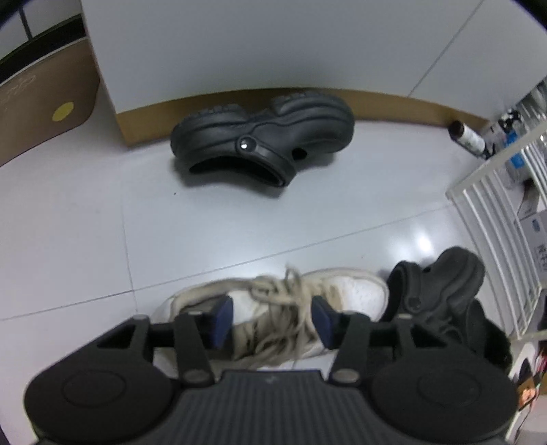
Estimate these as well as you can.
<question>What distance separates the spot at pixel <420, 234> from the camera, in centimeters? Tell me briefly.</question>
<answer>Roughly 39.2 centimeters from the viewpoint.</answer>
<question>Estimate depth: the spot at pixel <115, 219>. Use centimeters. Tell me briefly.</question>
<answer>About 30.2 centimeters from the camera.</answer>
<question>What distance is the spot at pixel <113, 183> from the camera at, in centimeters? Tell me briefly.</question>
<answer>The depth is 31.5 centimeters.</answer>
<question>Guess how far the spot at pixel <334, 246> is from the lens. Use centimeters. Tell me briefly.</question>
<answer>The spot at pixel <334, 246> sits about 35.2 centimeters away.</answer>
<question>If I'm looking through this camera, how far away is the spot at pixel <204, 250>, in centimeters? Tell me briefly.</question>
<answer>The spot at pixel <204, 250> sits about 31.6 centimeters away.</answer>
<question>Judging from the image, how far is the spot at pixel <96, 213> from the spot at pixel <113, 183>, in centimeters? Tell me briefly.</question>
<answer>Somewhere around 5.1 centimeters.</answer>
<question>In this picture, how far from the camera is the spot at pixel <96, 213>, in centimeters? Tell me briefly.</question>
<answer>I'd say 29.8 centimeters.</answer>
